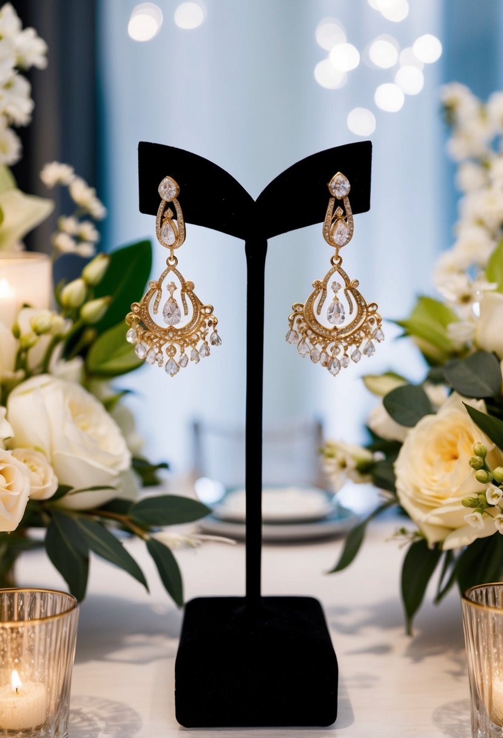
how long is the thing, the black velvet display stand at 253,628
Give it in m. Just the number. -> 0.173
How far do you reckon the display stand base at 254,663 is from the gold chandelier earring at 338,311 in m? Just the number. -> 0.115
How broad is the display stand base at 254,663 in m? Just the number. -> 0.051
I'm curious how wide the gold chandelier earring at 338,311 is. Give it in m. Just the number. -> 0.026
